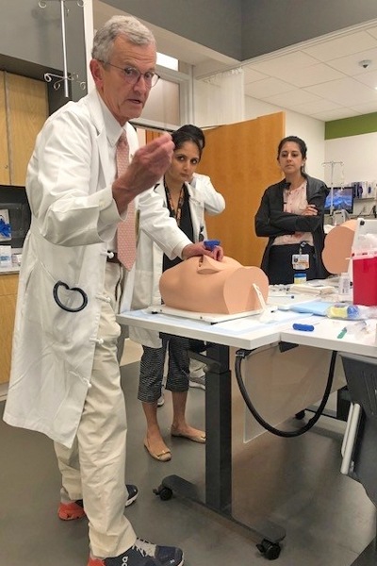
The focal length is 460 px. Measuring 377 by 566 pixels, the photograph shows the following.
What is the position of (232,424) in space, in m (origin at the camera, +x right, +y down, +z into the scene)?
(0.15, 0.47, 1.54)

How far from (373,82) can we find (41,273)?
5.29 meters

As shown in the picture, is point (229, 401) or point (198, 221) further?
point (198, 221)

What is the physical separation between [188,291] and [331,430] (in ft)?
4.16

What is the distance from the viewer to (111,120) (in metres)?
1.31

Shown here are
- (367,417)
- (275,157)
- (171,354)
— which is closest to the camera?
(367,417)

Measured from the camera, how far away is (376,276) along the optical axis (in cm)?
129

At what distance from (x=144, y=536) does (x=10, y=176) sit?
2.28m

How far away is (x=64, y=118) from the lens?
122 cm

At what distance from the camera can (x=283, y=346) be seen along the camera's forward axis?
1.31 m

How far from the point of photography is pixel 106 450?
48.7 inches

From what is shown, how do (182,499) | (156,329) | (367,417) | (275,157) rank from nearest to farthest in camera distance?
(367,417)
(156,329)
(182,499)
(275,157)

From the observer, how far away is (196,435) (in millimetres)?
2178

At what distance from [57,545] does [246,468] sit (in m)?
0.81

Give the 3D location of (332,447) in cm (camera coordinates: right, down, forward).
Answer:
(65, 75, 209)

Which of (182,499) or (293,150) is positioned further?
(293,150)

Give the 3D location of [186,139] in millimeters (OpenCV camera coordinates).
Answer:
(-11, -652, 2082)

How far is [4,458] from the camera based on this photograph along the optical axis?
207 centimetres

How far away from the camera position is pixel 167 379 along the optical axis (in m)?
2.15

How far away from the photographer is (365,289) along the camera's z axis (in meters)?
1.34

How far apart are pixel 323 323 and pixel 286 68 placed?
4093 millimetres

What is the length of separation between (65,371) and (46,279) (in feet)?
0.86

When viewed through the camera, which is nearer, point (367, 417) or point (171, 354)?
point (367, 417)
